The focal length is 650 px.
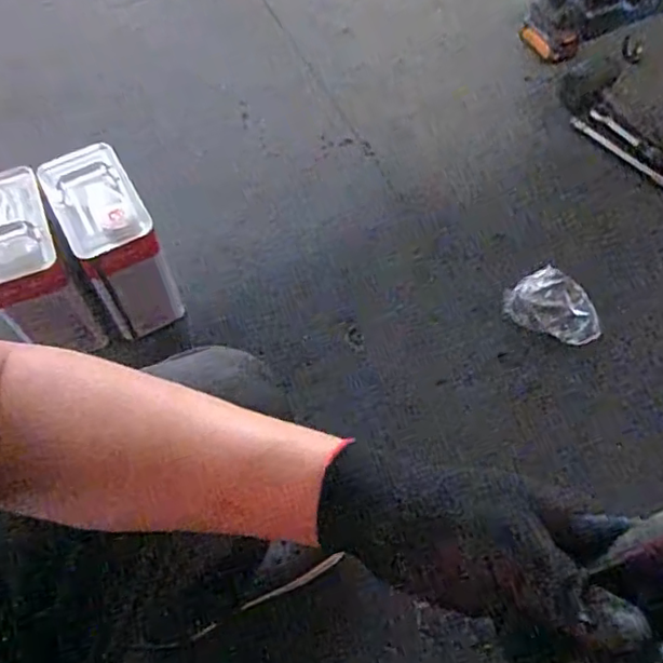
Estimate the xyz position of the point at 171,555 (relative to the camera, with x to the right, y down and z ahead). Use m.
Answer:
(-0.099, 0.139, 0.401)

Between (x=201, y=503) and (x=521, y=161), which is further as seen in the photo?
(x=521, y=161)

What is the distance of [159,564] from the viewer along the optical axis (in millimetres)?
401

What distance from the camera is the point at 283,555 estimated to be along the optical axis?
16.35 inches

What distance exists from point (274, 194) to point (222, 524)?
100.3 centimetres

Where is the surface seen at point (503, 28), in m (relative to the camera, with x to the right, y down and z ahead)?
(0.366, -0.644, 1.374)

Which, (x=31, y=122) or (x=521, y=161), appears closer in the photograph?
(x=521, y=161)

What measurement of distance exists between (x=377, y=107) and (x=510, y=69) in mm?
297

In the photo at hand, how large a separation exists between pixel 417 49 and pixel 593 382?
2.876 ft

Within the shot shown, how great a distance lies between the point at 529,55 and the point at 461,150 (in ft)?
0.88

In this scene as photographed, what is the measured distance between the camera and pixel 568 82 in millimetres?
1314

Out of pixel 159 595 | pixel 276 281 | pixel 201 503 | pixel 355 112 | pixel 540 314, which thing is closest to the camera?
pixel 201 503

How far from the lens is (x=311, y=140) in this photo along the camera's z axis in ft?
4.29

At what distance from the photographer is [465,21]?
140.2 centimetres

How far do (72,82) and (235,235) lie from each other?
1.860ft

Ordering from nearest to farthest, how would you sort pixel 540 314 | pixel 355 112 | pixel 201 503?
pixel 201 503, pixel 540 314, pixel 355 112

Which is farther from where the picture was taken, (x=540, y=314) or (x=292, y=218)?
(x=292, y=218)

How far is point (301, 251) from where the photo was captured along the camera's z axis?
1.21 meters

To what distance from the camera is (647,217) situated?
1.15 meters

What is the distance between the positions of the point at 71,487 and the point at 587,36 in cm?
138.1

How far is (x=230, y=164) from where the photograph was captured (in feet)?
4.62

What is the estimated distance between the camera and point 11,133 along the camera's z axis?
1460 millimetres

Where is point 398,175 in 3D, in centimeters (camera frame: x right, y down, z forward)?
(13.3, -30.8, 127.7)
